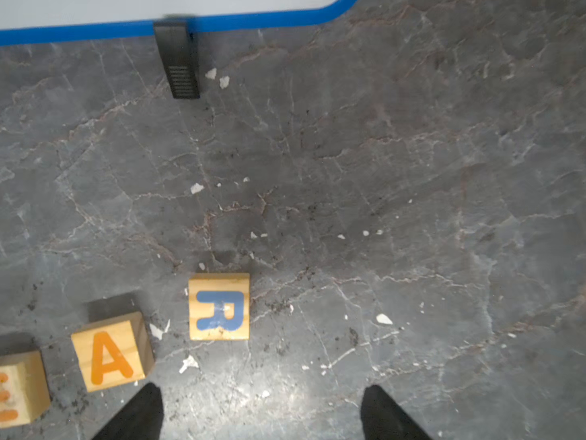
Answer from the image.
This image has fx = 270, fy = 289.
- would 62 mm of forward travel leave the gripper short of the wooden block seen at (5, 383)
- No.
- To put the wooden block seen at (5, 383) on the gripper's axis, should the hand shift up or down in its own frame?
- It's down in the gripper's frame.
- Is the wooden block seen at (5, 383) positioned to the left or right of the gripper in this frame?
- Should be left.
